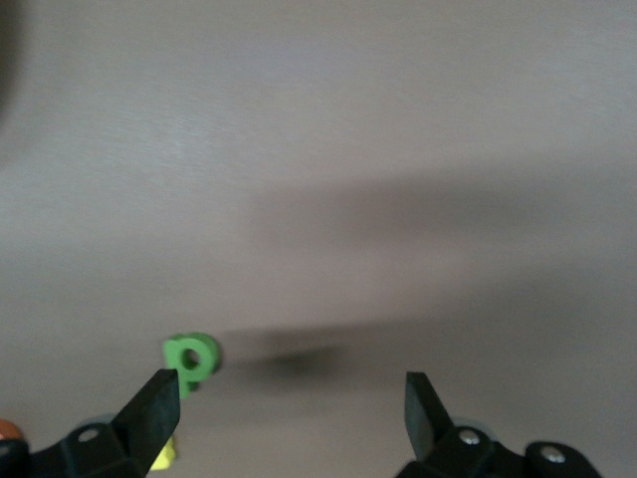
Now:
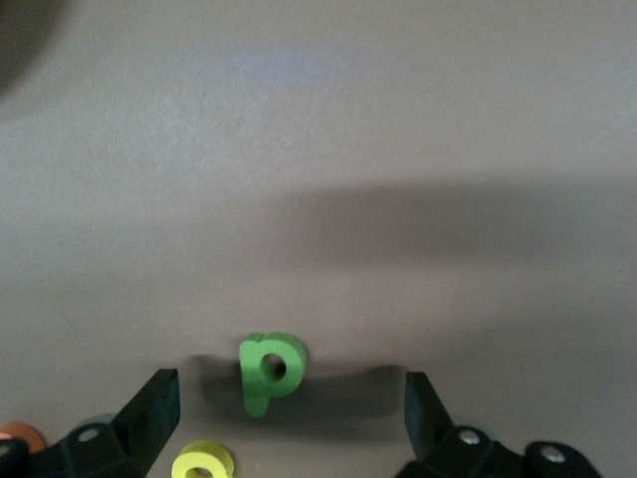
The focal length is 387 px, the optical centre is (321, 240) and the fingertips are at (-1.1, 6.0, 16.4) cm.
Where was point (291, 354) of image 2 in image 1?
[203, 348]
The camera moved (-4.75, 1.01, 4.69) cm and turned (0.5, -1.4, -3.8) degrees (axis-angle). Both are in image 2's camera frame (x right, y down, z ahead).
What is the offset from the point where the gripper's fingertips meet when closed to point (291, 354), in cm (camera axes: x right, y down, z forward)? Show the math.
Match in image 1: (203, 348)
Lens distortion: small
Without the rotation = (203, 348) rotated by (-0.5, 1.4, 3.8) degrees = (206, 343)
Parallax in x = 206 - 291 = -85 px
Pixels from centre = 206 - 321 = -115 px
Depth = (focal length · move right - pixels from centre · move ahead) / parallax = (387 · (-4.75) - (-115) · 4.69) / (-85) = (-1838.25 - (-539.35)) / (-85) = -1298.9 / (-85) = 15.3 cm
Right of the camera = (x - centre x) · depth / focal length = (291 - 321) · 15.3 / 387 = -1.2 cm
Down from the camera = (y - centre y) · depth / focal length = (354 - 240) · 15.3 / 387 = 4.5 cm
Offset = (right, down, depth) - fingertips = (-1.2, 4.5, 15.3) - (-1.1, 6.0, 16.4) = (-0.1, -1.5, -1.1) cm
Between the fingers? maybe
